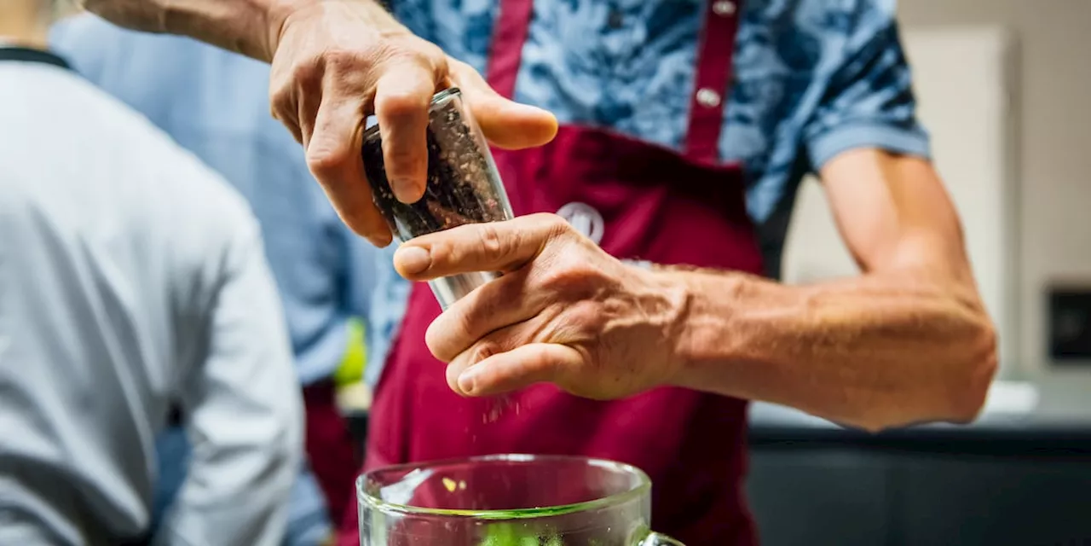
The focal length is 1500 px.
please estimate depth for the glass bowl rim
Approximately 32.8 inches.
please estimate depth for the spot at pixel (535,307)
Approximately 36.4 inches.
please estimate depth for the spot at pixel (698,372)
Approximately 41.7 inches.
